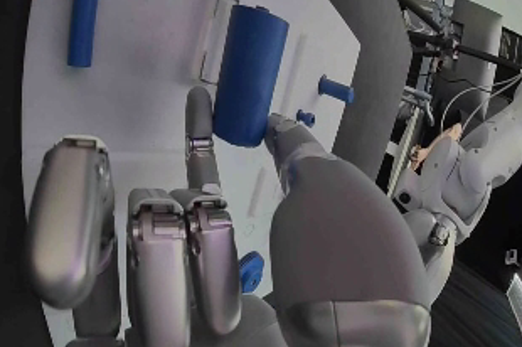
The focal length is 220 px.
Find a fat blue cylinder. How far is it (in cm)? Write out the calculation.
Location: (255, 39)
Opposite edges: (221, 70), (276, 81)
Apparent size = √((276 - 221)² + (81 - 70)²) = 56 px
Real size ≈ 2.9 cm
Depth = focal length · real size / apparent size = 220 · 2.9 / 56 = 11.4 cm
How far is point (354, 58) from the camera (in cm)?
31.4
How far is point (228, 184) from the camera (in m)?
0.222
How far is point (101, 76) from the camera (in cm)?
12.1
